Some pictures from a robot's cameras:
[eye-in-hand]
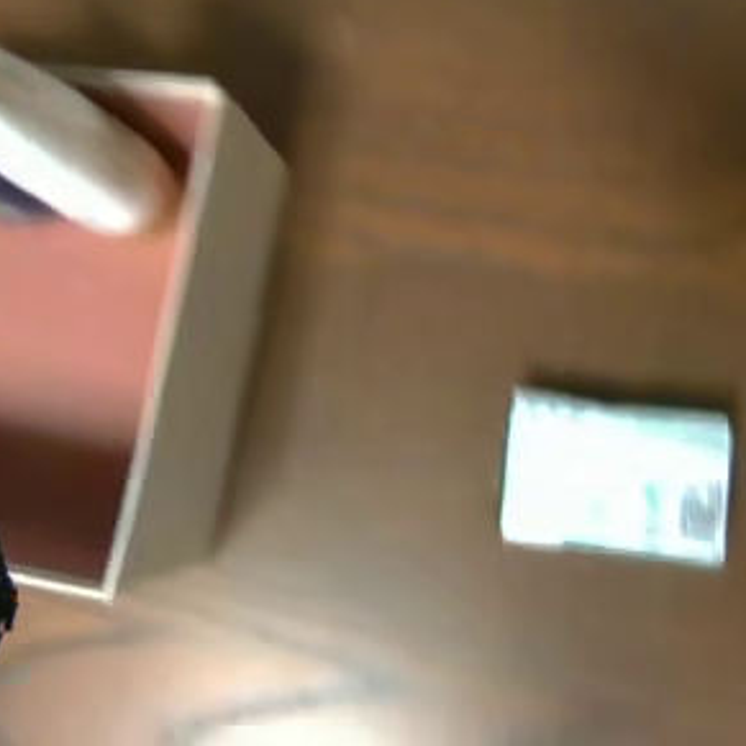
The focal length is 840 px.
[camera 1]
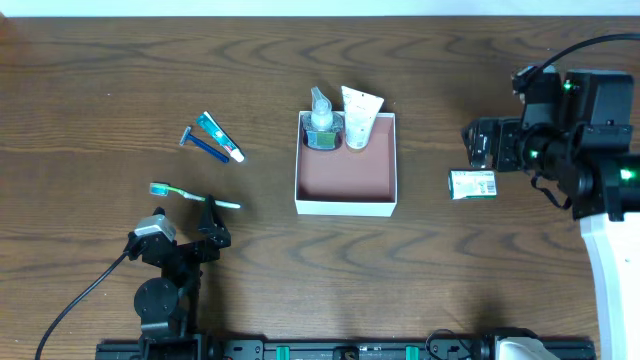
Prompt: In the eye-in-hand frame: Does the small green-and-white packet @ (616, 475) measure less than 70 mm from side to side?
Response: Yep

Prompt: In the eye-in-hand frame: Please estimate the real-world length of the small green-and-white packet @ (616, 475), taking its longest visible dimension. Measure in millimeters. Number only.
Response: 85

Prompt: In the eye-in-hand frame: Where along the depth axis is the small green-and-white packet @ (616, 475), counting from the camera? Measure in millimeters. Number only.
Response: 327

